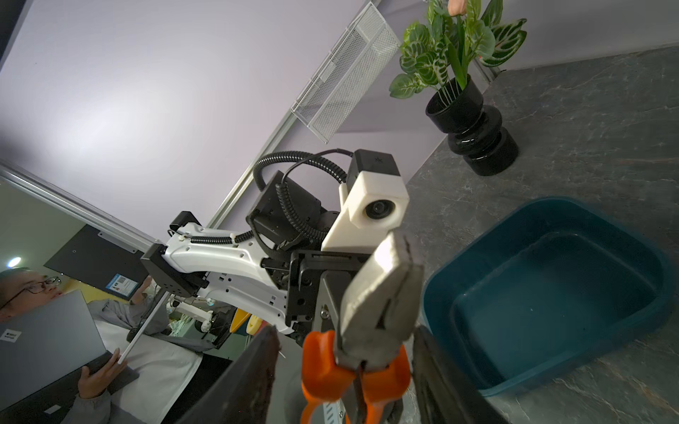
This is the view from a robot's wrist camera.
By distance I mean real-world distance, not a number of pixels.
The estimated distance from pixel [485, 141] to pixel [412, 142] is 309 millimeters.
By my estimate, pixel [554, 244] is 336 millimeters from the camera.
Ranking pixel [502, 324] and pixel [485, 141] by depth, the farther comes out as pixel [485, 141].
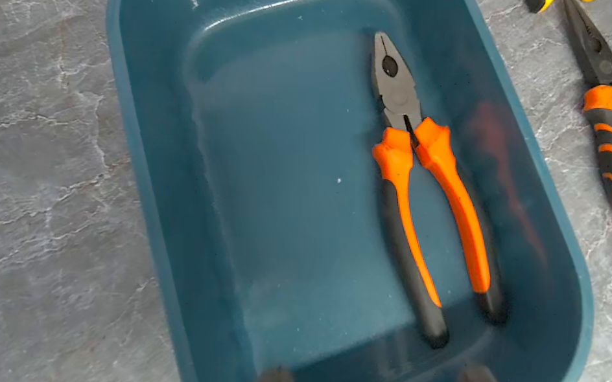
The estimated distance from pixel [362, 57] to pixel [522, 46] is 107 millimeters.
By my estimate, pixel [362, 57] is 259 millimeters from the camera.
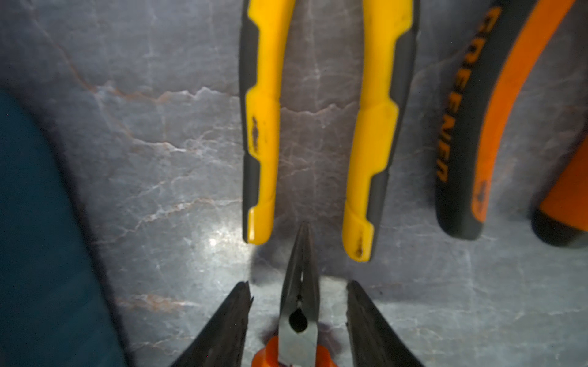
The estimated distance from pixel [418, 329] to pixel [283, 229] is 79 millimeters.
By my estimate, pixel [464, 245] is 84 millimeters from the camera.
